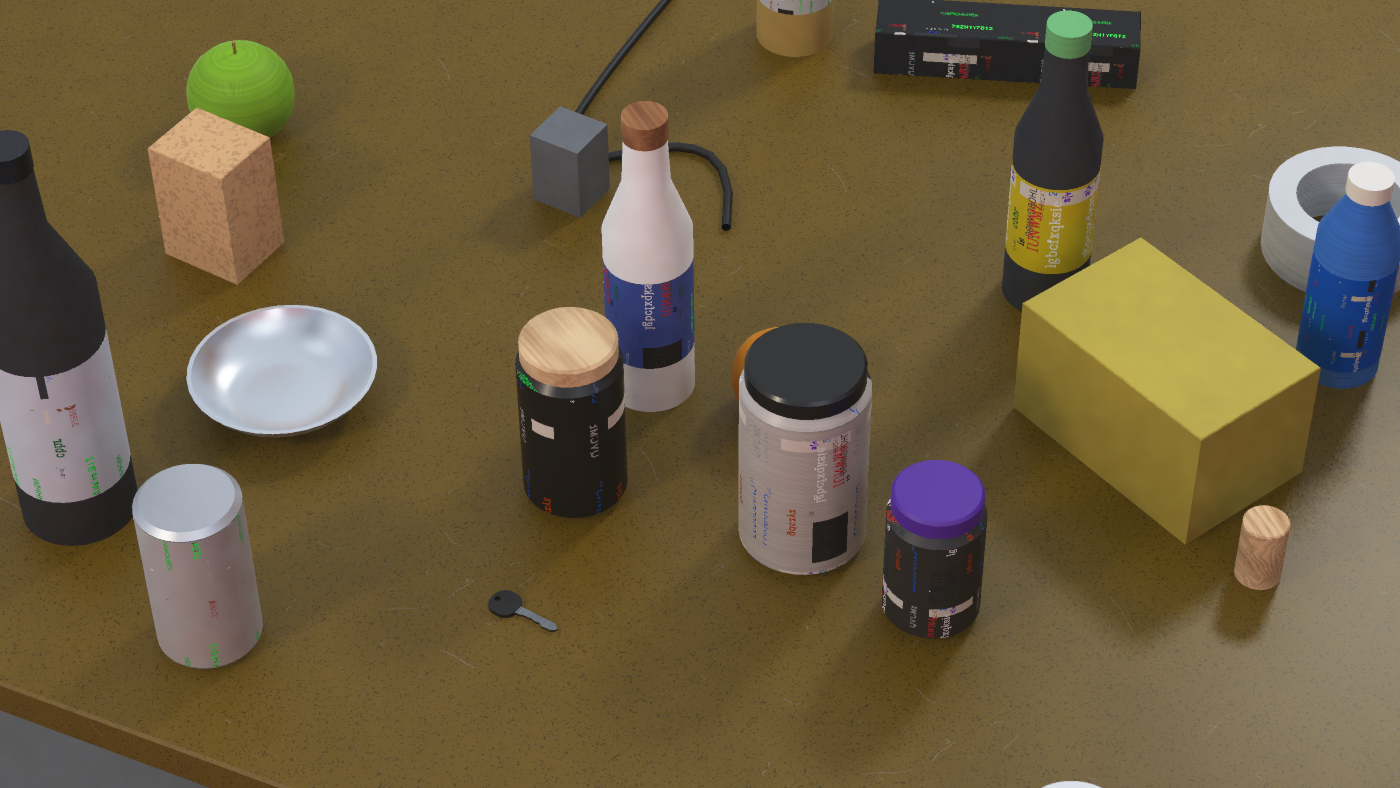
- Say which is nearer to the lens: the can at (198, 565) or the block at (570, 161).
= can
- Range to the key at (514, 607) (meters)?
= 1.88
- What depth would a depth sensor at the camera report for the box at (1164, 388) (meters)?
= 1.89
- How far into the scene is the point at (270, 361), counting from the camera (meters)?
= 2.05
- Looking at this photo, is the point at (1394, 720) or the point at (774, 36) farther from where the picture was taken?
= point at (774, 36)
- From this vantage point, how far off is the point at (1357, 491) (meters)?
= 1.96
